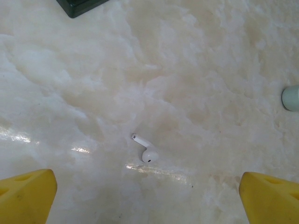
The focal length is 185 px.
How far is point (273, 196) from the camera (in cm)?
7.0
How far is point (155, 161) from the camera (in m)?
0.184
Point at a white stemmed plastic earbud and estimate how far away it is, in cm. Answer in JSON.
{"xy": [146, 151], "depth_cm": 17.4}
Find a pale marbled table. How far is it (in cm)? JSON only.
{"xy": [196, 70], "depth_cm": 21.8}
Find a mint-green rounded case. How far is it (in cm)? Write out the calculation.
Location: (290, 98)
Opposite edges: (290, 86), (290, 110)
Size in pixels = 110 - 86 = 24 px
Actual size ≈ 3.9 cm
Depth = focal length × actual size / size in pixels = 185 × 3.9 / 24 = 30.1 cm
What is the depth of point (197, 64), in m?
0.219
